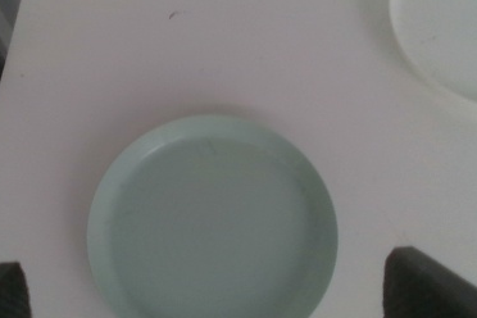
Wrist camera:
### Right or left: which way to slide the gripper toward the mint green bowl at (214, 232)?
right

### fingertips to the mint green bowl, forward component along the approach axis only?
293mm from the fingertips.

